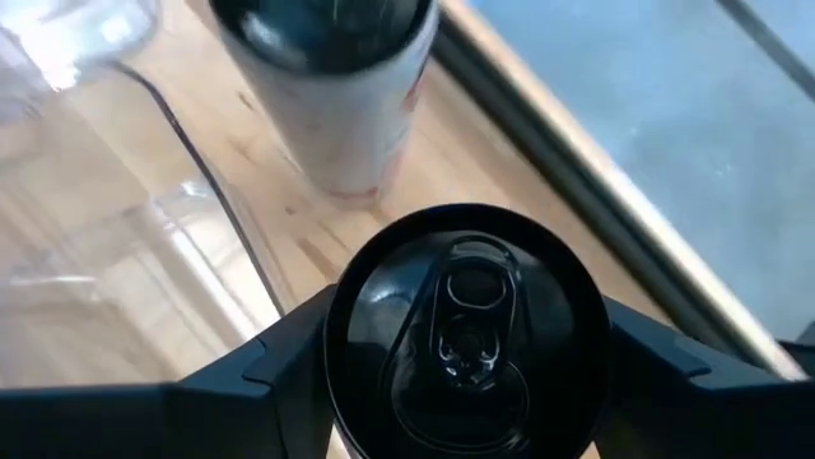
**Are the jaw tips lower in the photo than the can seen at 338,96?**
Yes.

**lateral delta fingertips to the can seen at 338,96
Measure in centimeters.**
Maybe 3.0 centimeters left.

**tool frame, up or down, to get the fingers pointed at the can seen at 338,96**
It's up in the gripper's frame.

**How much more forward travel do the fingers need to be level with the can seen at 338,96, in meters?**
0.013 meters in the pointing direction.

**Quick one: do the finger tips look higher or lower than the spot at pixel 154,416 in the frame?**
In the frame, the finger tips appear higher than the spot at pixel 154,416.

